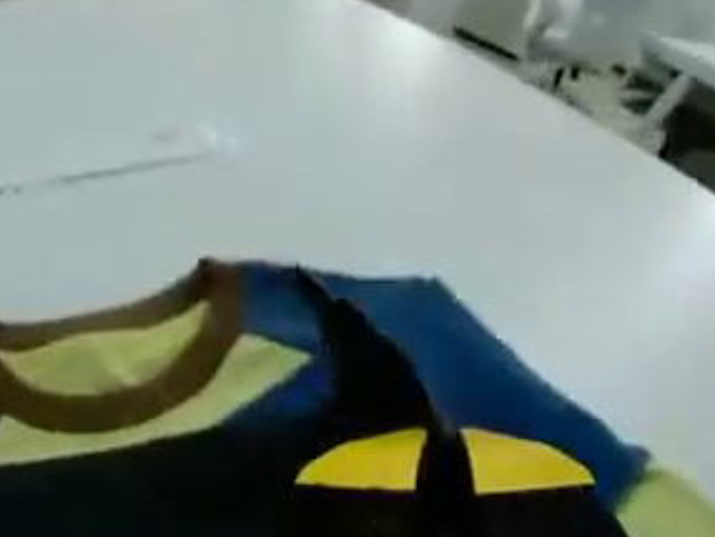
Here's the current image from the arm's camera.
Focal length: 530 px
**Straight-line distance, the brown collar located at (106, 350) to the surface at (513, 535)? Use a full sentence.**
The Euclidean distance from the brown collar located at (106, 350) to the surface at (513, 535) measures 18.6 centimeters.

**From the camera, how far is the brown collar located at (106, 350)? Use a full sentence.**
The brown collar located at (106, 350) appears at a camera distance of 20.9 centimeters.

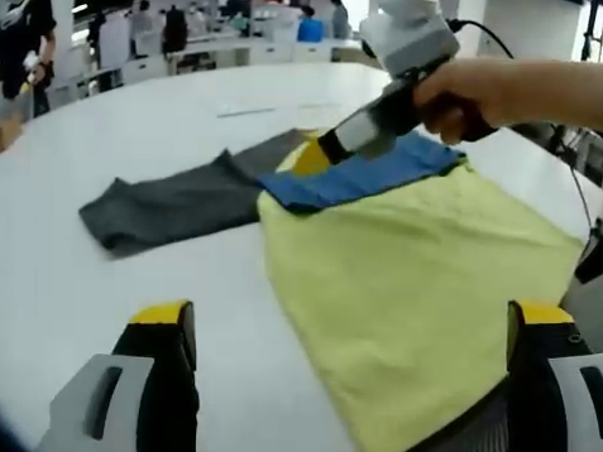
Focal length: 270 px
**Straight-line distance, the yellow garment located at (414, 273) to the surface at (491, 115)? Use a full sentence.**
The Euclidean distance from the yellow garment located at (414, 273) to the surface at (491, 115) measures 15.0 centimeters.

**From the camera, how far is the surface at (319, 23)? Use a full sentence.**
The surface at (319, 23) appears at a camera distance of 204.9 centimeters.

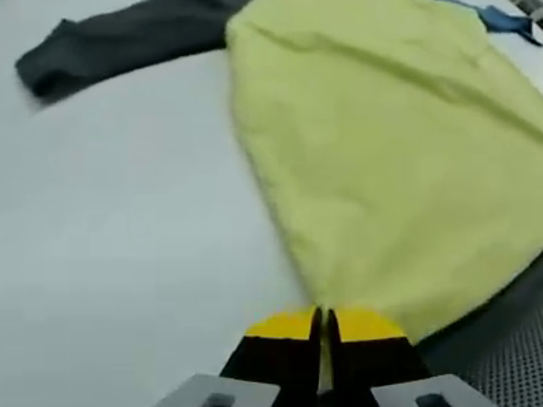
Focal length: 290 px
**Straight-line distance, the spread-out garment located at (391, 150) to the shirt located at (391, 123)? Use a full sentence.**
The Euclidean distance from the spread-out garment located at (391, 150) to the shirt located at (391, 123) measures 2.4 centimeters.

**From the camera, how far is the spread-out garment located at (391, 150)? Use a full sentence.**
The spread-out garment located at (391, 150) appears at a camera distance of 16.5 centimeters.

